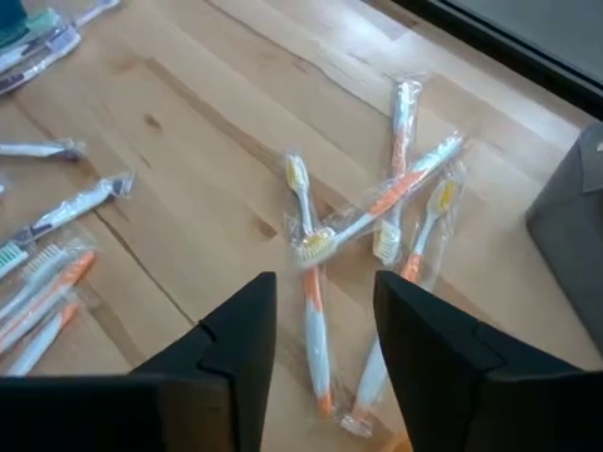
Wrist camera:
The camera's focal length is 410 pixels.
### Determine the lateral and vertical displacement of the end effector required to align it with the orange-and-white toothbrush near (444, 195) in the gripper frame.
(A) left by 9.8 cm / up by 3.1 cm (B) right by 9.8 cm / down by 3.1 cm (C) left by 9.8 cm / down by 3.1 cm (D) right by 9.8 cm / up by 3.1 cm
B

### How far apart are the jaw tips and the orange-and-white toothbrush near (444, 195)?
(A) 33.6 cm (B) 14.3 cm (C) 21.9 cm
C

